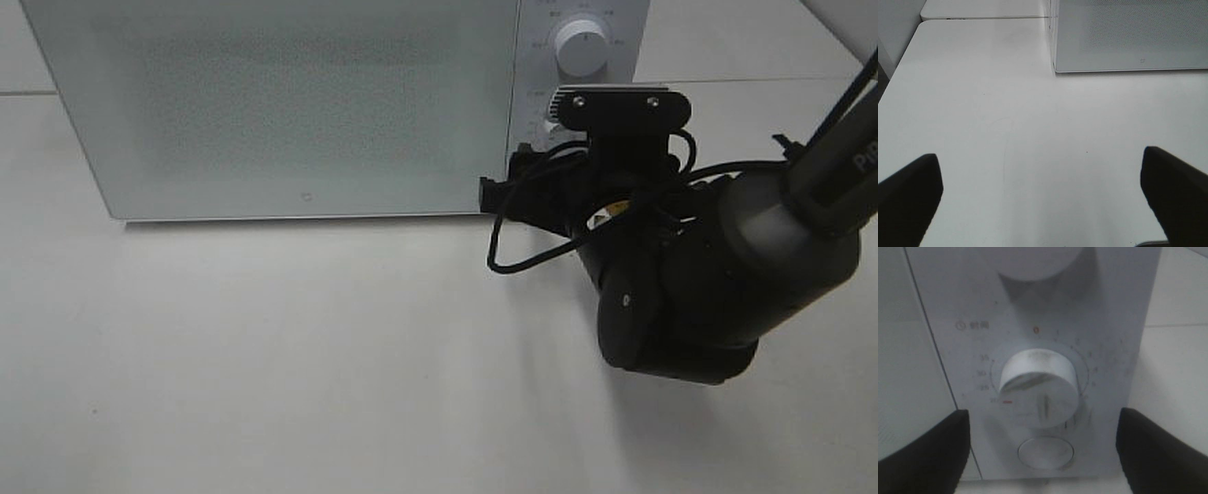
[request] What's the range from the camera to the round button near x=1046, y=452? (in centimeters) Number only.
[reply] 16.4
[request] Of point x=1163, y=282 and the timer knob near x=1037, y=388, is the latter farther from the camera? Return a boolean.
[reply] false
[request] Is point x=1079, y=293 in excess of 14 cm from the lens? Return a boolean.
[reply] false
[request] From the camera's point of view, how much farther is point x=1110, y=439 than point x=1087, y=392? (in centimeters) Number only.
[reply] 2.4
[request] Depth to point x=1113, y=287, please. (in centimeters) Number only.
[reply] 10.2
